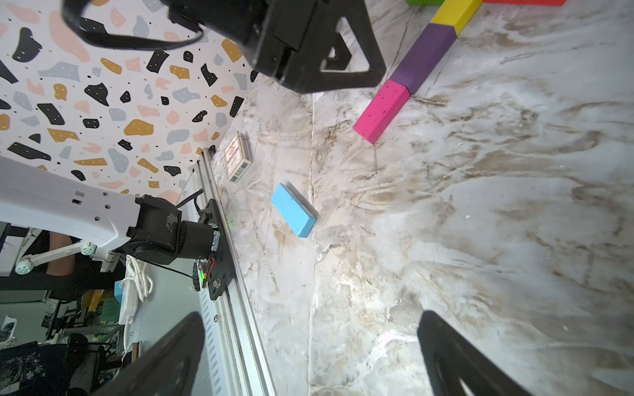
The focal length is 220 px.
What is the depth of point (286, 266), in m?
0.291
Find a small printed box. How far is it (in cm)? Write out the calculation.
Pixel: (237, 157)
Edges: (235, 135), (240, 178)
Size in the image = √((240 − 235)² + (178 − 135)²) = 43 px
True size ≈ 9.0 cm
Depth = focal length × true size ÷ size in the image = 220 × 9.0 ÷ 43 = 46.0 cm
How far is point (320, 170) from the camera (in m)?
0.296
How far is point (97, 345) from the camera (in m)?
2.055
